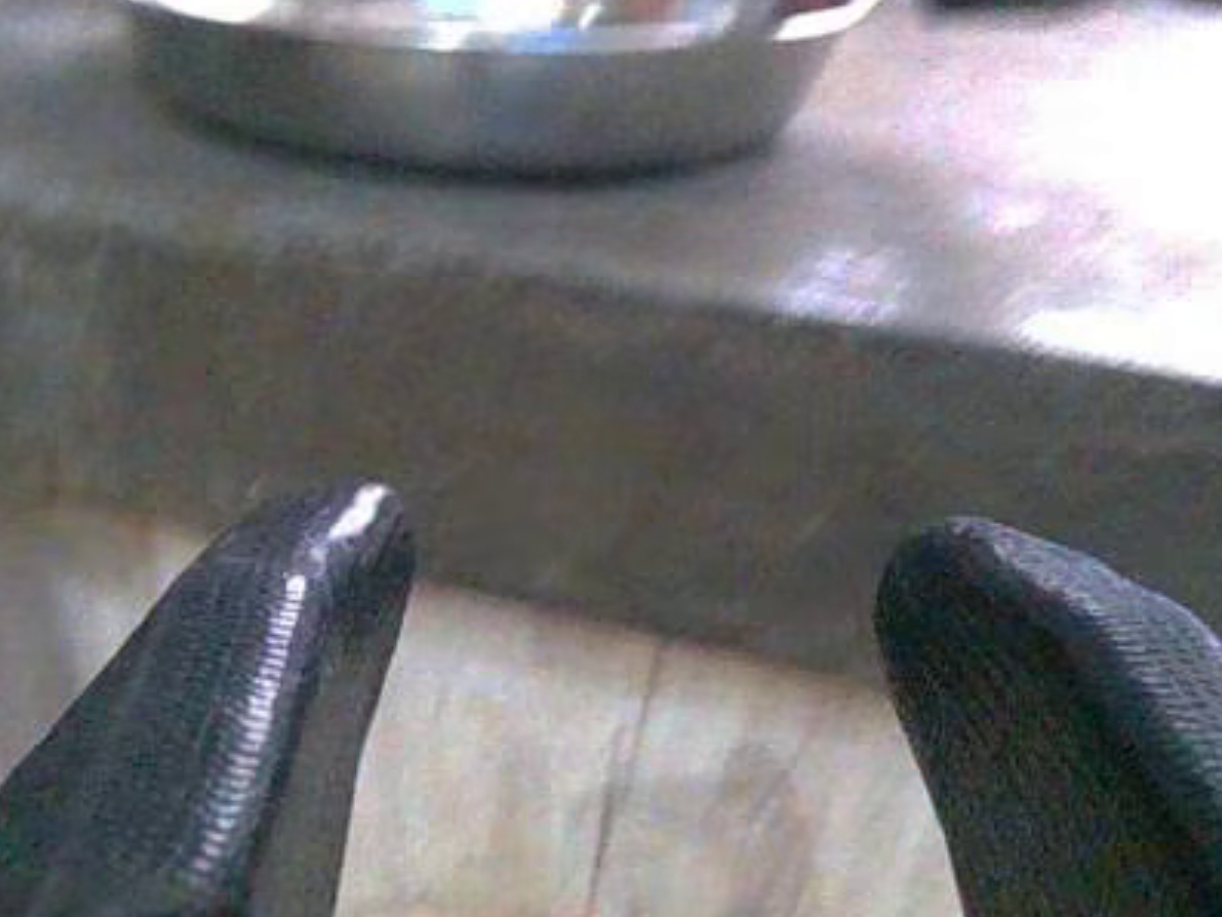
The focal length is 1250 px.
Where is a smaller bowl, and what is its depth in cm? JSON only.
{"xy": [651, 41], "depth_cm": 24.3}
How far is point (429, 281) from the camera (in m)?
0.229
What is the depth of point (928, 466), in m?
0.219
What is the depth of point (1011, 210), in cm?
26.9
